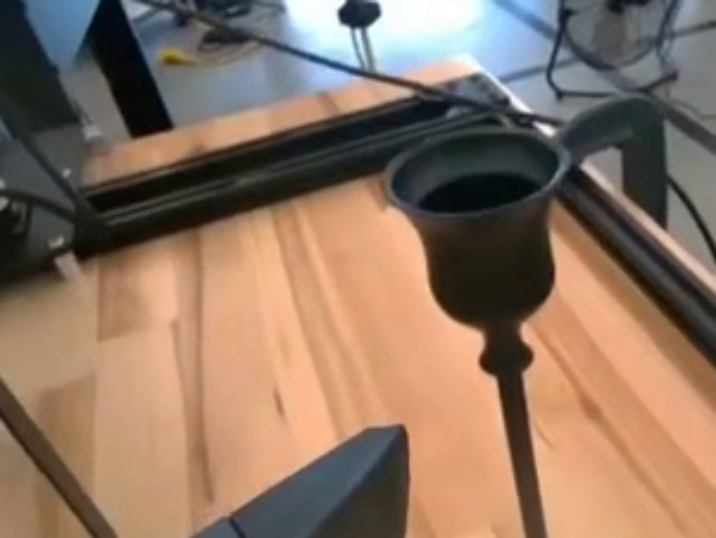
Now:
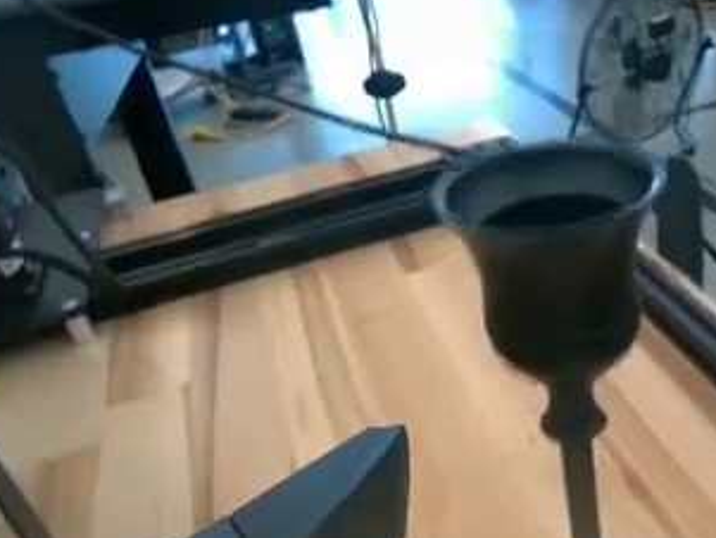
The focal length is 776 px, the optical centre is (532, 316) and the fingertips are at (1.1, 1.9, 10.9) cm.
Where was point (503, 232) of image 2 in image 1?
[435, 215]
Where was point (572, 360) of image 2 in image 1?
[500, 314]
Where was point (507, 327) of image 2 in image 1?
[446, 290]
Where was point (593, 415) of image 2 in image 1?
[523, 355]
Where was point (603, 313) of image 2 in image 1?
[525, 277]
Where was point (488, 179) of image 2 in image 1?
[426, 163]
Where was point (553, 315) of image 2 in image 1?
[483, 280]
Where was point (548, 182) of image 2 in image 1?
[476, 164]
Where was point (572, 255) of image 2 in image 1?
[495, 233]
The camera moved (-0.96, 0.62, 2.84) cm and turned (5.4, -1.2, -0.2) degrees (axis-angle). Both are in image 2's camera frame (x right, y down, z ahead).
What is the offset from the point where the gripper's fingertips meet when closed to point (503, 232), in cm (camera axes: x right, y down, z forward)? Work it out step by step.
Match in image 1: (435, 215)
Lens distortion: small
Corrected for the turn = (435, 215) rotated by (-5.4, 1.2, 0.2) degrees = (452, 289)
Parallax in y = 289 − 232 = 57 px
Pixels from centre = 289 − 316 = -27 px
Depth = (focal length × move down − pixels from centre × move ahead) / parallax = (776 × 0.62 − (-27) × 2.84) / 57 = (481.12 − (-76.68)) / 57 = 557.8 / 57 = 9.8 cm
Right of the camera = (x − centre x) × depth / focal length = (503 − 532) × 9.8 / 776 = -0.4 cm
Down from the camera = (y − centre y) × depth / focal length = (232 − 316) × 9.8 / 776 = -1.1 cm
From the fingertips = (right, down, depth) − fingertips = (-0.4, -1.1, 9.8) − (1.1, 1.9, 10.9) = (-1.5, -3.0, -1.1) cm
If I closed now, would that point be between the fingertips? no
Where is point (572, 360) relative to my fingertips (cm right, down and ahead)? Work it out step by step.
Match in image 1: (500, 314)
Lens distortion: small
Corrected for the turn = (500, 314) rotated by (-5.4, 1.2, 0.2) degrees = (516, 387)
Parallax in x = 516 − 572 = -56 px
Pixels from centre = 516 − 532 = -16 px
Depth = (focal length × move right − pixels from centre × move ahead) / parallax = (776 × (-0.96) − (-16) × 2.84) / (-56) = (-744.96 − (-45.44)) / (-56) = -699.52 / (-56) = 12.5 cm
Right of the camera = (x − centre x) × depth / focal length = (572 − 532) × 12.5 / 776 = 0.6 cm
Down from the camera = (y − centre y) × depth / focal length = (360 − 316) × 12.5 / 776 = 0.7 cm
From the fingertips = (right, down, depth) − fingertips = (0.6, 0.7, 12.5) − (1.1, 1.9, 10.9) = (-0.5, -1.2, 1.6) cm
If I closed now, would that point be between the fingertips? no
